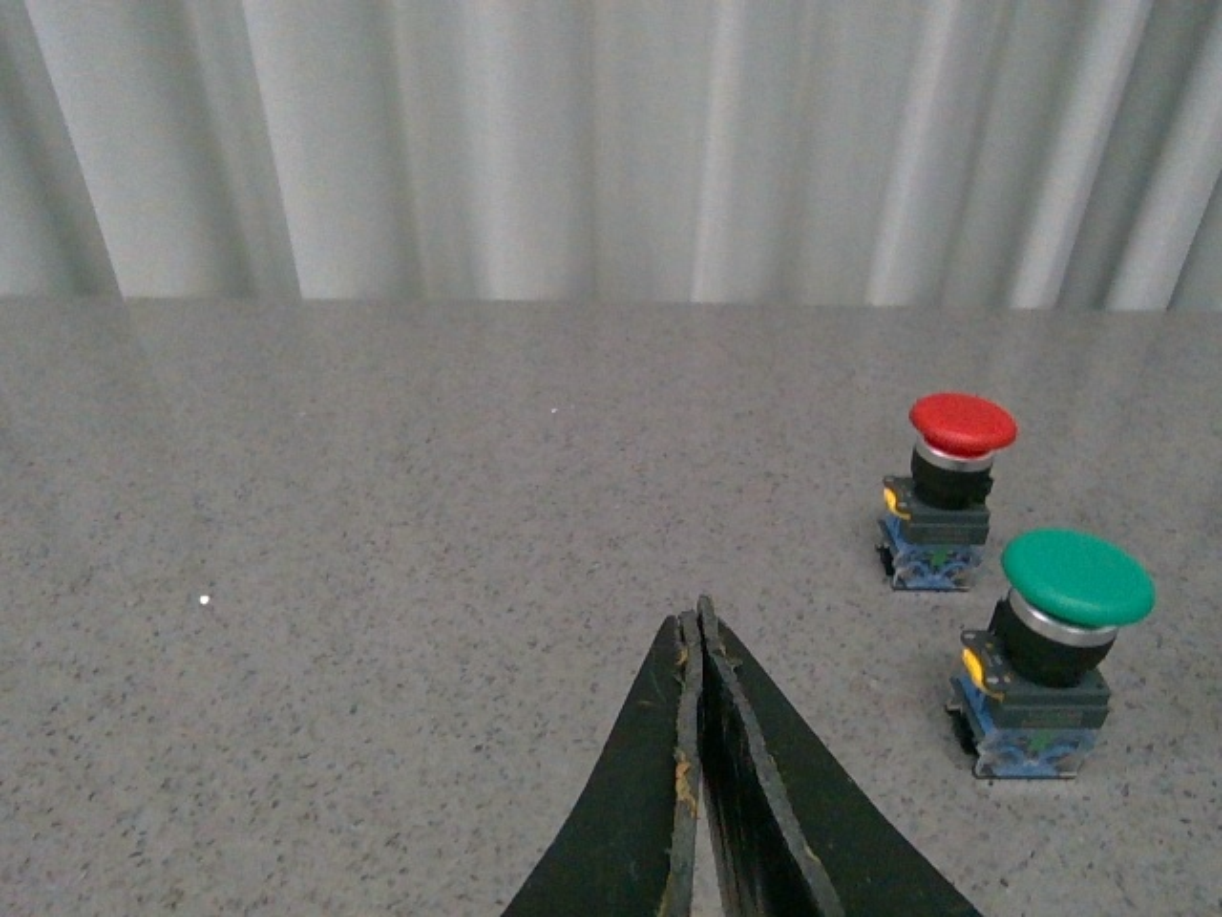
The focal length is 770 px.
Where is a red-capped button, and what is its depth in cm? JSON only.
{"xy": [961, 425], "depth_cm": 28.4}
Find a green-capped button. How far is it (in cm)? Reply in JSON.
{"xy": [1072, 574], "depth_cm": 20.6}
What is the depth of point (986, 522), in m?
0.299
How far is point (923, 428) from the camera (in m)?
0.288
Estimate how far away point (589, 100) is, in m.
0.551
